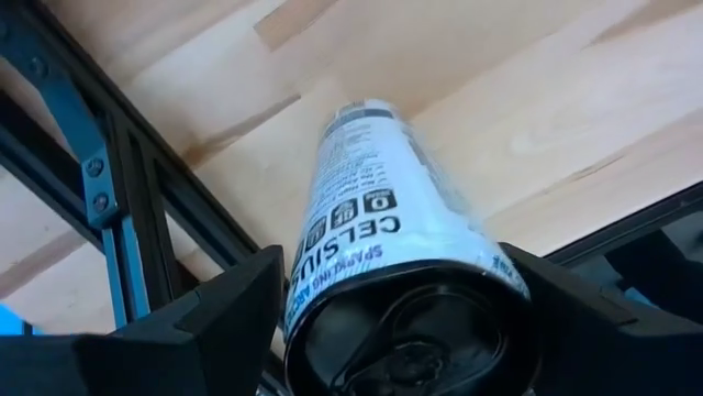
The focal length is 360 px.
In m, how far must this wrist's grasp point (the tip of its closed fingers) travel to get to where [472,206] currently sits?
0.148

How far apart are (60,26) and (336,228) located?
199 millimetres

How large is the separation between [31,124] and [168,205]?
0.273 ft

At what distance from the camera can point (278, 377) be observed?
0.283m

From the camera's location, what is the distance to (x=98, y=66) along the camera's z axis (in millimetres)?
191

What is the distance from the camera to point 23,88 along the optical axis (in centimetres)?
19.2

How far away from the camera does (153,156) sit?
0.645 feet

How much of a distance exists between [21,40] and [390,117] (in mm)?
178

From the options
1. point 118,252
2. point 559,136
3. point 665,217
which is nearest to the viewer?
point 118,252

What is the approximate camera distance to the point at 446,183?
0.358ft

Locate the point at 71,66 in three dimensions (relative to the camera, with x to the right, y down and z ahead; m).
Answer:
(-0.141, -0.067, 0.177)

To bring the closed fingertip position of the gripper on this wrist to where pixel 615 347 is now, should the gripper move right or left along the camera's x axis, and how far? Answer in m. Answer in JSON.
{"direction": "right", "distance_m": 0.035}

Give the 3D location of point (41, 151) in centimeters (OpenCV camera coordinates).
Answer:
(-17.3, -2.7, 19.5)

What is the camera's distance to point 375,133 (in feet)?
0.461

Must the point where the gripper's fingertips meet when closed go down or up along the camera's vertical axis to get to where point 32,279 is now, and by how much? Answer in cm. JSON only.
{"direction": "down", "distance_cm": 3.7}

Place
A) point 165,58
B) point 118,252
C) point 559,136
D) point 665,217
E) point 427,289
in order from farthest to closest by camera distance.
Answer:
point 665,217 > point 559,136 > point 165,58 > point 118,252 > point 427,289

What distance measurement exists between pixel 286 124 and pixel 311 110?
17 millimetres

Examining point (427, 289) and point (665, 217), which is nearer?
point (427, 289)

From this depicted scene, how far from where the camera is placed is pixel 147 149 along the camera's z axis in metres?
0.194

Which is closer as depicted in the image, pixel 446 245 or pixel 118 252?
pixel 446 245

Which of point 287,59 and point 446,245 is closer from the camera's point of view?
point 446,245

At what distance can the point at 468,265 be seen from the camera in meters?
0.071

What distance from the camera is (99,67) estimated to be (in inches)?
7.52

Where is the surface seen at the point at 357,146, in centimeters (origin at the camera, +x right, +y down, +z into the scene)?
(0.1, -2.0, 13.1)

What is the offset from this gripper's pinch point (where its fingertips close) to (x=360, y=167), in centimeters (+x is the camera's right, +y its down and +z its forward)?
(-0.8, -2.9, 0.1)
